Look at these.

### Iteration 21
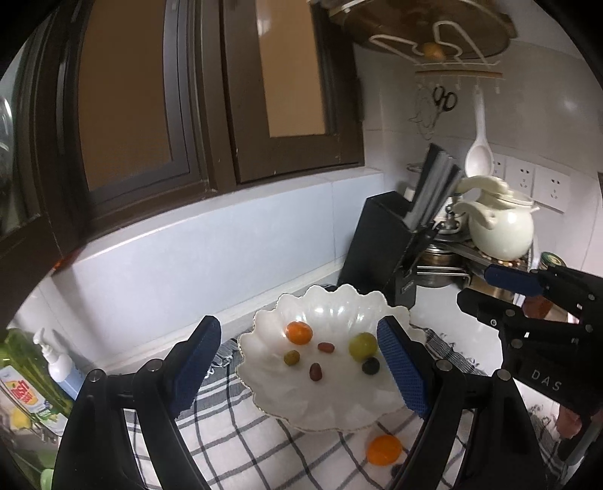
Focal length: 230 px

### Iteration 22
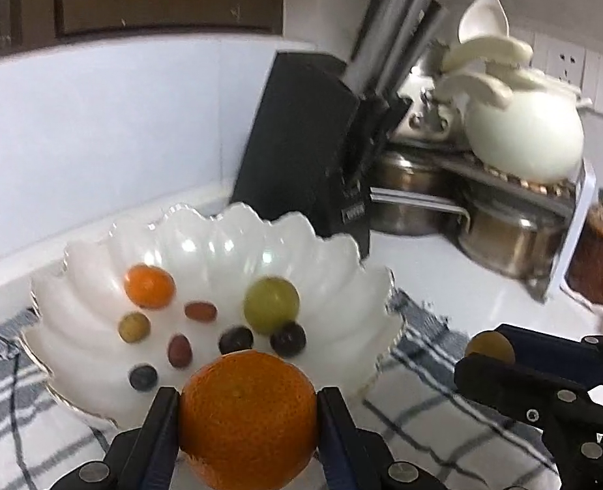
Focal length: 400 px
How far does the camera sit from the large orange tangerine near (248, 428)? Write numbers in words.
Ten centimetres

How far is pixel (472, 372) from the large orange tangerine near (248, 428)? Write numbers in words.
Nine centimetres

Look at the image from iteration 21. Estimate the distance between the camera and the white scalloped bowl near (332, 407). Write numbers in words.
Twenty-eight centimetres

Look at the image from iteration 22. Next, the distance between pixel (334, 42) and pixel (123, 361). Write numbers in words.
Fifty-five centimetres

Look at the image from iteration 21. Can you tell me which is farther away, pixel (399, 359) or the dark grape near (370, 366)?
The dark grape near (370, 366)

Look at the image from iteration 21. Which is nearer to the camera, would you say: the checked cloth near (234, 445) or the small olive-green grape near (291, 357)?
The checked cloth

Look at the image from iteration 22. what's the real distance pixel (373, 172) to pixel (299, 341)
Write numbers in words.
Twenty-nine centimetres

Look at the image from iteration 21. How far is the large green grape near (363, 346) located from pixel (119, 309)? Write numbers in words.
Forty-one centimetres

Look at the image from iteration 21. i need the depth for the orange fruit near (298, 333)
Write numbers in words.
Thirty-eight centimetres

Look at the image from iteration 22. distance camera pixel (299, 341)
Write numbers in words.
Thirty-one centimetres

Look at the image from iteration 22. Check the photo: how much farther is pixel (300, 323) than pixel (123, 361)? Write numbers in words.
Six centimetres

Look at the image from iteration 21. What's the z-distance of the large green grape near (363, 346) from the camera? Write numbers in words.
Thirty-four centimetres

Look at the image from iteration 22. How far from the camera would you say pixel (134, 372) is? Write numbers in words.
Twenty-seven centimetres

